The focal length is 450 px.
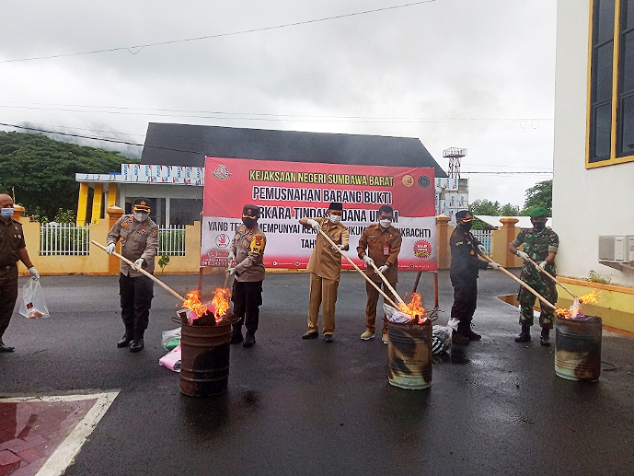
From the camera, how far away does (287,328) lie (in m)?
7.05

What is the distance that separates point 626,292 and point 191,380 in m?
7.03

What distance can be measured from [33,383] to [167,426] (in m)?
1.87

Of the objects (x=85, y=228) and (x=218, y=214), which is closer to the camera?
(x=218, y=214)

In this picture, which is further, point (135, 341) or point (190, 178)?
point (190, 178)

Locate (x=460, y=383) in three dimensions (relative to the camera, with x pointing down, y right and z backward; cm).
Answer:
(150, 148, -467)

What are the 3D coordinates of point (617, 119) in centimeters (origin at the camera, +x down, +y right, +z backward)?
(-206, 521, -784)

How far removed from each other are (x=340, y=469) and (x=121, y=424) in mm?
1789

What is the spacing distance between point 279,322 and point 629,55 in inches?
295

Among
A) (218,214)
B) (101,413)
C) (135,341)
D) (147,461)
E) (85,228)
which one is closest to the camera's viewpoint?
(147,461)

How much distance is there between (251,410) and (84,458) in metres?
1.31

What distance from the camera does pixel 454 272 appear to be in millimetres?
6585

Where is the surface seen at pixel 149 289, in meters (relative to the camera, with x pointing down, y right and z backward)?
(0.64, -2.08, -5.57)

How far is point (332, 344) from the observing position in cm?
609

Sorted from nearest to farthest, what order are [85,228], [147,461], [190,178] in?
[147,461]
[85,228]
[190,178]

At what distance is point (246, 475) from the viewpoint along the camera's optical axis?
2.86 m

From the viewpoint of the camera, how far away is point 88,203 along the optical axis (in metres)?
25.9

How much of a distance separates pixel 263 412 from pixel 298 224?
476cm

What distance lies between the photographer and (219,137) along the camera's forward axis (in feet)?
88.2

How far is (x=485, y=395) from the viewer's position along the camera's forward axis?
4343mm

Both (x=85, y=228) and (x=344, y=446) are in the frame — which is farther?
(x=85, y=228)

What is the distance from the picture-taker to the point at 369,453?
3178 mm

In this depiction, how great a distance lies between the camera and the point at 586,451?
326cm
